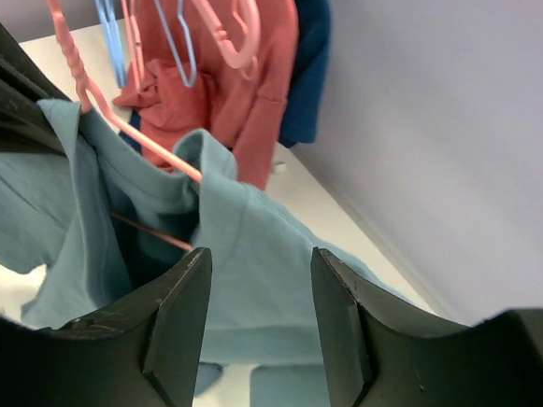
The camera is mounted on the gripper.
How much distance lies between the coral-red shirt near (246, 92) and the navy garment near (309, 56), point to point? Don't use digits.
Ninety-nine millimetres

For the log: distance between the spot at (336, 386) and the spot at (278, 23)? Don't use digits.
Three hundred sixty-one millimetres

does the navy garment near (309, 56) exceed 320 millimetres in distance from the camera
Yes

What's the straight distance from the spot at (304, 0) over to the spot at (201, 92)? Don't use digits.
Two hundred ninety-six millimetres

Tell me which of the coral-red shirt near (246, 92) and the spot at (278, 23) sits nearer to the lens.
The spot at (278, 23)

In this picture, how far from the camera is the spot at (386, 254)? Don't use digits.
Six hundred ninety-eight millimetres

